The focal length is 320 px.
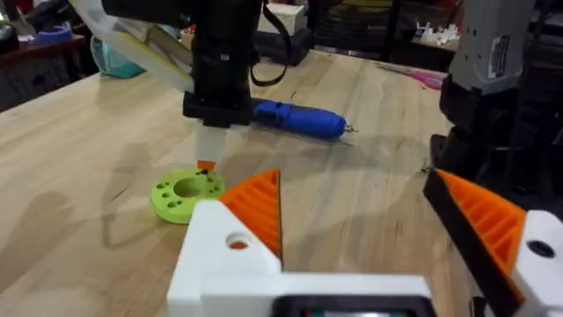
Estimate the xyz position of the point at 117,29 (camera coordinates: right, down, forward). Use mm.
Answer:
(-135, -111, 268)

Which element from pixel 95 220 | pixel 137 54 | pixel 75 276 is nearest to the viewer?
pixel 137 54

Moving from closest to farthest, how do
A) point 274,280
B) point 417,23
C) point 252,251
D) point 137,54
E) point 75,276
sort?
point 274,280 < point 252,251 < point 137,54 < point 75,276 < point 417,23

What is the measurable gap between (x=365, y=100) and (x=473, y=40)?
1.112 feet

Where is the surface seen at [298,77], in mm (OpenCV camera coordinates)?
(48, -208, 788)

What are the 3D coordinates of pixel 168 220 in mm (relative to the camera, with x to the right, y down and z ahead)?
(-130, 69, 378)

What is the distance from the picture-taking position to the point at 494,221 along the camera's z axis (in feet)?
0.562

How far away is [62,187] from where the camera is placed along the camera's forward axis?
0.415 metres

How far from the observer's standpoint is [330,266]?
34.1 centimetres

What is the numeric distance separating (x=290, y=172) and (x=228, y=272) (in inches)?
14.08

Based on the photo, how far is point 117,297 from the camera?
0.983 feet

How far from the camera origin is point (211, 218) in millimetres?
142

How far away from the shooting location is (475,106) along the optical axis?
1.264ft

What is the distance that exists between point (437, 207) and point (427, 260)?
213mm

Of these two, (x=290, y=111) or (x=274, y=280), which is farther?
(x=290, y=111)

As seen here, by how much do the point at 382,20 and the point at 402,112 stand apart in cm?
121.6

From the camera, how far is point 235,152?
50.2 centimetres

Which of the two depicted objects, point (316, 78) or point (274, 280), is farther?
point (316, 78)

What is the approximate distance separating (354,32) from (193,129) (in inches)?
56.83

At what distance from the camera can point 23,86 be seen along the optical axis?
6.499 feet

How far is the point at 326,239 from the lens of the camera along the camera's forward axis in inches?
14.59

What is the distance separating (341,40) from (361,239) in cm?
159.8

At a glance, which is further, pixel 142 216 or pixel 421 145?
pixel 421 145
